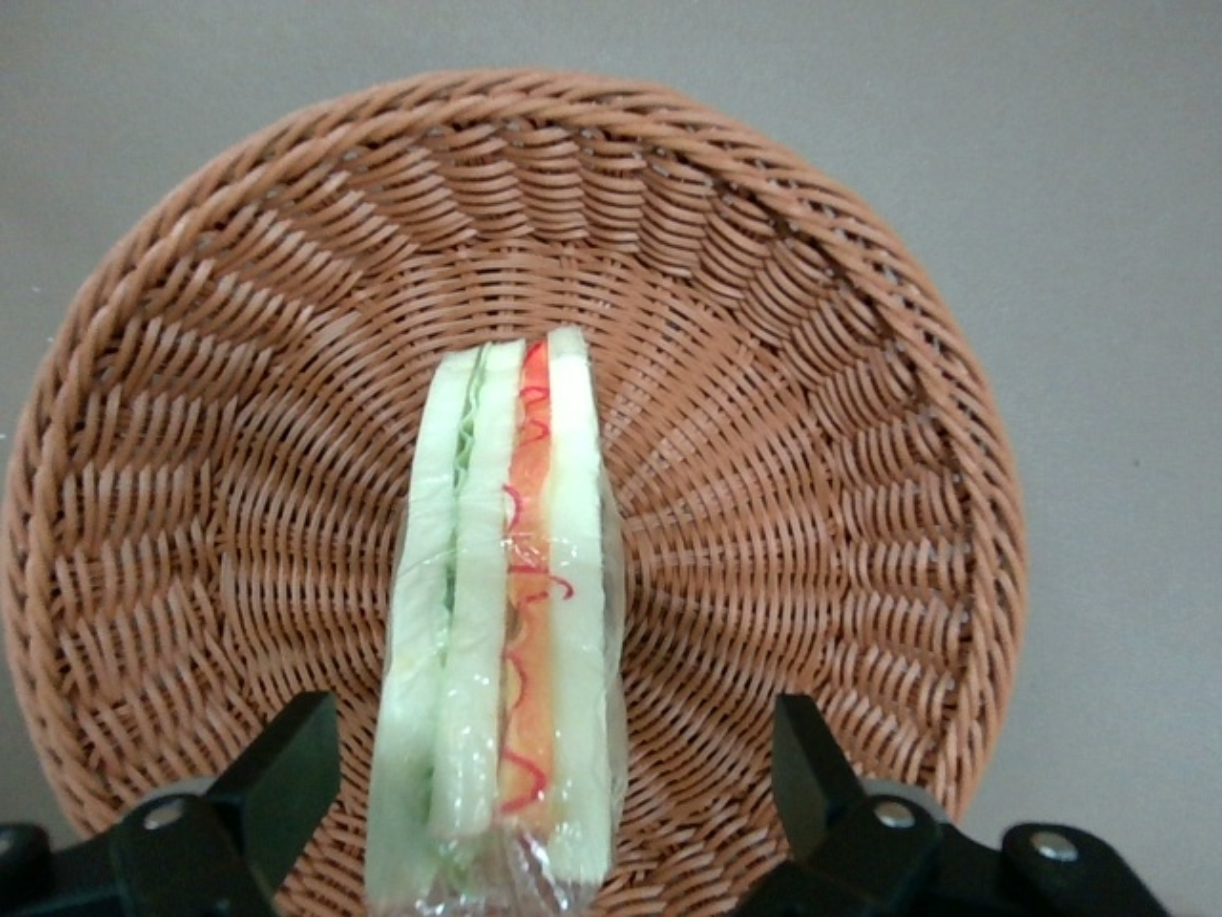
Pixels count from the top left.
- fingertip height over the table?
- Approx. 10.5 cm
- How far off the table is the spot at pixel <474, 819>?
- Approx. 12.9 cm
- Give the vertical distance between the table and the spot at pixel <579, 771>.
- Approx. 12.1 cm
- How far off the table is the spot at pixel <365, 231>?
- Approx. 3.0 cm
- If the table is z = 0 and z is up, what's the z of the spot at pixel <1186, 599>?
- Approx. 0.0 cm
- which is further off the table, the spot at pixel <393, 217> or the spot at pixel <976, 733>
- The spot at pixel <976, 733>
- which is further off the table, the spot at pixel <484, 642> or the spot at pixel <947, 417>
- The spot at pixel <484, 642>
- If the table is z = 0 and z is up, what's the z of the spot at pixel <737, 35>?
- Approx. 0.0 cm
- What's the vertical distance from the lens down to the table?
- Approx. 26.3 cm
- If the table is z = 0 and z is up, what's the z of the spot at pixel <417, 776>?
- Approx. 12.3 cm
